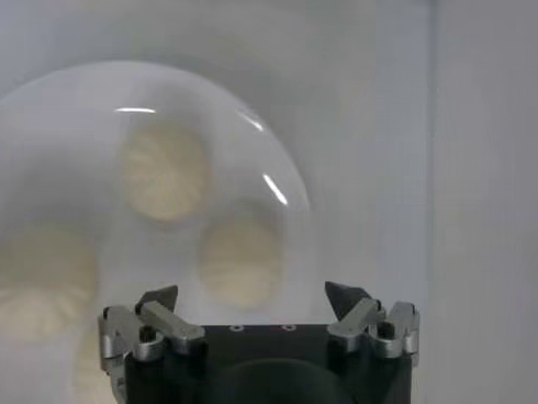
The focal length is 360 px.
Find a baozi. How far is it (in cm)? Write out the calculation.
Position in the image: (166, 170)
Opposite edges: (165, 122), (165, 220)
Size in pixels = 220 - 122 = 98 px
Actual size: about 8.5 cm
Depth = focal length * actual size / size in pixels = 360 * 8.5 / 98 = 31.2 cm
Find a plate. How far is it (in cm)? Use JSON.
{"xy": [17, 166], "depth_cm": 26.8}
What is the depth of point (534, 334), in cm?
35.4
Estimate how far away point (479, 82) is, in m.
0.42
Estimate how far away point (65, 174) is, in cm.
28.5
